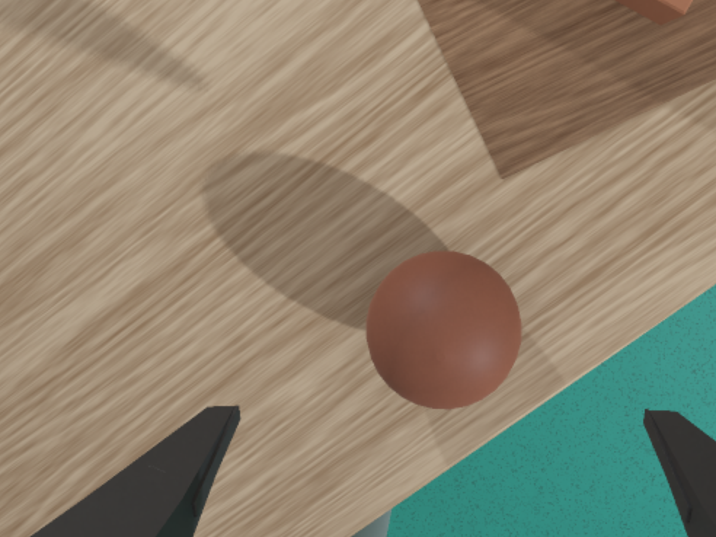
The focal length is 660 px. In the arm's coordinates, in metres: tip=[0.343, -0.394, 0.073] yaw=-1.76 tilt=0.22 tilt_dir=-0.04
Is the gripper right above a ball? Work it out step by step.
Ball: pixel (443, 329)
Spot straight below the gripper: (446, 352)
Offset right in the image ≈ 0.000 m
Offset up in the image ≈ 0.007 m
Image right, in the arm's axes = (cos(yaw), sin(yaw)) = (cos(-1.76), sin(-1.76)) = (-0.188, -0.982)
Image up, in the arm's axes = (-sin(yaw), cos(yaw)) = (0.982, -0.188)
Move = offset right × image right + offset up × image up = 0.000 × (-0.188, -0.982) + 0.007 × (0.982, -0.188) = (0.007, -0.001) m
New position = tip + move = (0.343, -0.394) + (0.007, -0.001) = (0.350, -0.395) m
Distance to move = √(0.007² + (-0.001)²) = 0.007 m
Lined up (within 0.02 m)? 0.007 < 0.02, so yes
